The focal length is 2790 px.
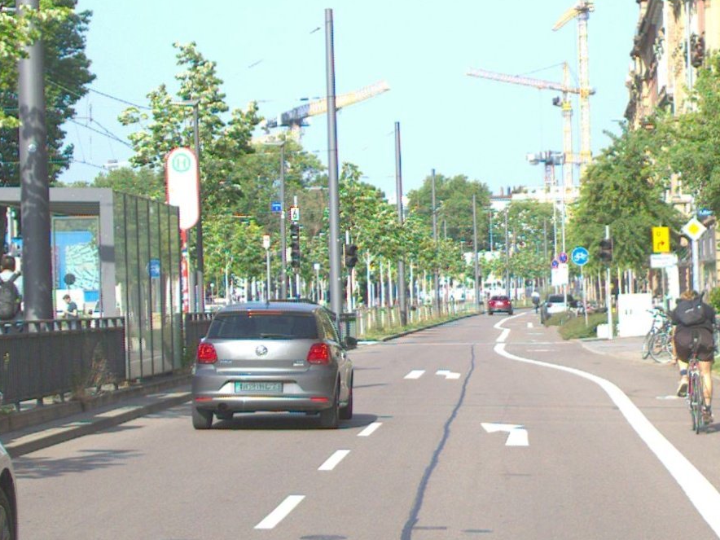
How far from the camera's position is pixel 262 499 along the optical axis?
20894 mm

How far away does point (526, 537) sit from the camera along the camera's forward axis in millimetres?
17713

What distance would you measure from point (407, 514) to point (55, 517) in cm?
245

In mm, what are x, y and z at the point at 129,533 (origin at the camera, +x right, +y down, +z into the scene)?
(-1487, 1688, 17952)

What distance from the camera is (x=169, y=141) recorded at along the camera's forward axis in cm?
5065

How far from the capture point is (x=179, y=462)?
25.2m

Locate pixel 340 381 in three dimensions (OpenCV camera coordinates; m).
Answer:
(-0.21, 1.22, 30.55)

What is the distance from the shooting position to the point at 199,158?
157ft

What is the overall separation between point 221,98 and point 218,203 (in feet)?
11.8

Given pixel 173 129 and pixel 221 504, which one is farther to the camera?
pixel 173 129

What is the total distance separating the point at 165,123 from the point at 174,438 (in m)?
21.5

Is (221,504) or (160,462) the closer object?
(221,504)

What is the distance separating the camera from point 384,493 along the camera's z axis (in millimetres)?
21209

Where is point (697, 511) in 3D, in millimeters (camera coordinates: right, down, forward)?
(2392, 1706, 19718)

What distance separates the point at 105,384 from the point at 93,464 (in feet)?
27.8

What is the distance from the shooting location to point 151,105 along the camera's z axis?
5097 cm

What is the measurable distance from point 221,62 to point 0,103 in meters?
20.7

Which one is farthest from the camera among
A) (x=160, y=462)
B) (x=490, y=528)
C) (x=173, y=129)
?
(x=173, y=129)

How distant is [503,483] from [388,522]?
3896 mm

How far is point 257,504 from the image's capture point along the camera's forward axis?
66.6ft

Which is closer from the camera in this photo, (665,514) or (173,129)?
(665,514)

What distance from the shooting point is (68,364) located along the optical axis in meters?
31.5

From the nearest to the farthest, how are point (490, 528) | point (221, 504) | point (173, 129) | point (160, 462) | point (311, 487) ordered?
point (490, 528) < point (221, 504) < point (311, 487) < point (160, 462) < point (173, 129)
